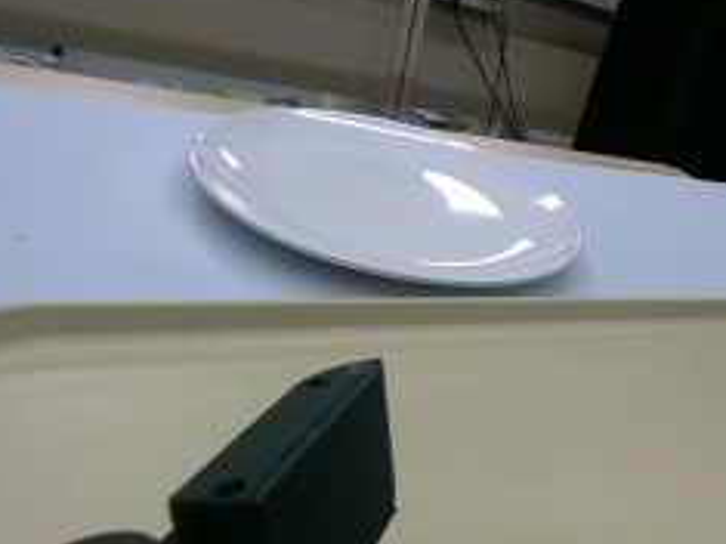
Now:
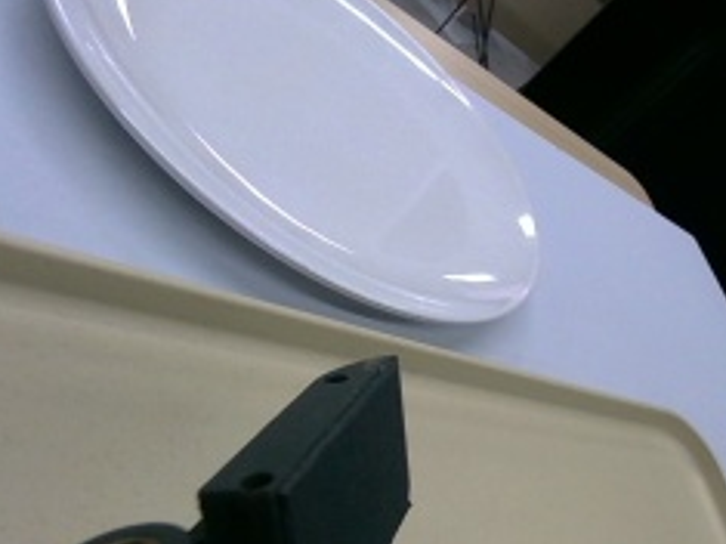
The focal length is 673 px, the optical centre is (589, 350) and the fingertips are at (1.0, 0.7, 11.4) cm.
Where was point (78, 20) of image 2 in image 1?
[206, 176]
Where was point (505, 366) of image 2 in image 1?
[574, 298]
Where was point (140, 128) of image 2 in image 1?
[257, 221]
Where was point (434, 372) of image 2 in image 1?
[513, 313]
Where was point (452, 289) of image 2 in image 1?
[512, 261]
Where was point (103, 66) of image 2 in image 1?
[226, 195]
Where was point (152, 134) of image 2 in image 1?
[266, 223]
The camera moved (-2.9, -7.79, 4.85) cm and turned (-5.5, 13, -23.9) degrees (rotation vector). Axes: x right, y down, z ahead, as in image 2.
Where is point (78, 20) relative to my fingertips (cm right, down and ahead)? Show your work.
Same point in image 1: (206, 176)
Lens distortion: small
With the camera's turn undone = (206, 176) rotated by (5.5, -13, 23.9) degrees = (100, -137)
Parallax in y = -137 − 20 = -157 px
Pixels from centre = -137 − 350 = -487 px
Depth = (focal length × move down − pixels from centre × move ahead) ÷ parallax = (673 × (-7.79) − (-487) × 4.85) ÷ (-157) = (-5242.67 − (-2361.95)) ÷ (-157) = -2880.72 ÷ (-157) = 18.3 cm
Right of the camera ≈ -14.0 cm
Down from the camera ≈ -9.1 cm
Offset = (right, down, depth) − fingertips = (-14.0, -9.1, 18.3) − (1.0, 0.7, 11.4) = (-15.0, -9.8, 6.9) cm
Between the fingers? no
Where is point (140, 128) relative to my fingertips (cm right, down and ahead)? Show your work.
Same point in image 1: (257, 221)
Lens distortion: small
With the camera's turn undone = (257, 221) rotated by (5.5, -13, 23.9) degrees = (144, -53)
Parallax in y = -53 − 128 = -181 px
Pixels from centre = -53 − 350 = -403 px
Depth = (focal length × move down − pixels from centre × move ahead) ÷ parallax = (673 × (-7.79) − (-403) × 4.85) ÷ (-181) = (-5242.67 − (-1954.55)) ÷ (-181) = -3288.12 ÷ (-181) = 18.2 cm
Right of the camera ≈ -12.3 cm
Down from the camera ≈ -6.1 cm
Offset = (right, down, depth) − fingertips = (-12.3, -6.1, 18.2) − (1.0, 0.7, 11.4) = (-13.3, -6.8, 6.8) cm
Between the fingers? no
